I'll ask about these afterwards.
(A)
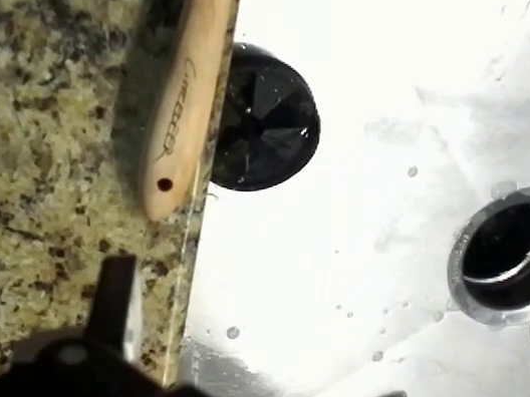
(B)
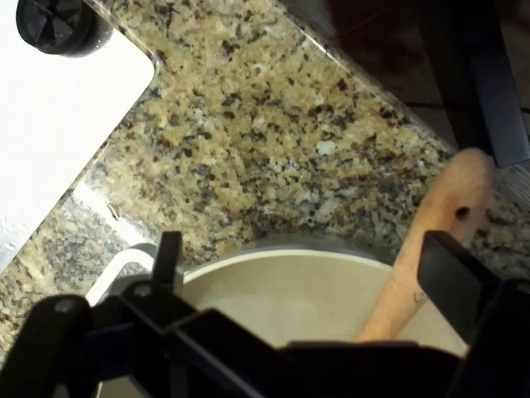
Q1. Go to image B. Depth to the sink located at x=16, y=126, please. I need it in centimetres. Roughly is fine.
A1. 51 centimetres.

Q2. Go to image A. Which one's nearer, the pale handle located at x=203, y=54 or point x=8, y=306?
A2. The pale handle located at x=203, y=54.

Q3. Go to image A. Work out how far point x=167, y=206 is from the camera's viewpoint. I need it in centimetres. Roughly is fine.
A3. 29 centimetres.

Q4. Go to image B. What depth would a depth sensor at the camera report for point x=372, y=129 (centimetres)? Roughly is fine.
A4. 32 centimetres.

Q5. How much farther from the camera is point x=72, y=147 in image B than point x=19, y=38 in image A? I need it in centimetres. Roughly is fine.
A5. 23 centimetres.

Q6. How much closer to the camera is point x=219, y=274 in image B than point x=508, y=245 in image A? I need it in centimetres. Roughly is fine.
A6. 29 centimetres.

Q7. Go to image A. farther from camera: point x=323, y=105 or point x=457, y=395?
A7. Point x=457, y=395.

